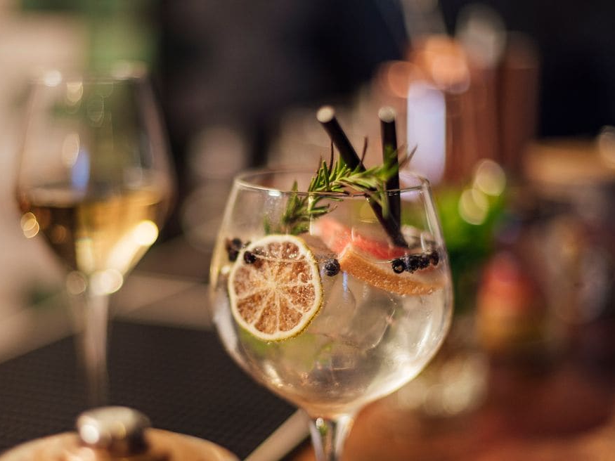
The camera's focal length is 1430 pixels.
(1) please estimate depth for the black drinking straw near (354, 164)
Answer in a sentence.
Solution: From the look of it, the black drinking straw near (354, 164) is 646mm from the camera.
(2) Is the rosemary sprig near (338, 185) or the wine glass with white wine near (93, 190) the nearer one? Answer in a sentence.
Solution: Weighing the rosemary sprig near (338, 185) against the wine glass with white wine near (93, 190) for camera distance, the nearer is the rosemary sprig.
(3) Is the bowl wine glass near (329, 301) located more distant from the camera compared to the surface at (443, 460)? Return a boolean.
Solution: False
(4) Determine whether the surface at (140, 431) is located at a distance greater than 270mm from the camera. Return a boolean.
Solution: True
(5) Could you estimate how far the surface at (248, 226) is from the camera? Answer in a sentence.
Solution: The photo places the surface at (248, 226) at a depth of 659mm.
(6) Estimate the distance between the camera and the surface at (293, 237). Answer in a sentence.
Solution: From the viewpoint of this photo, the surface at (293, 237) is 639mm away.
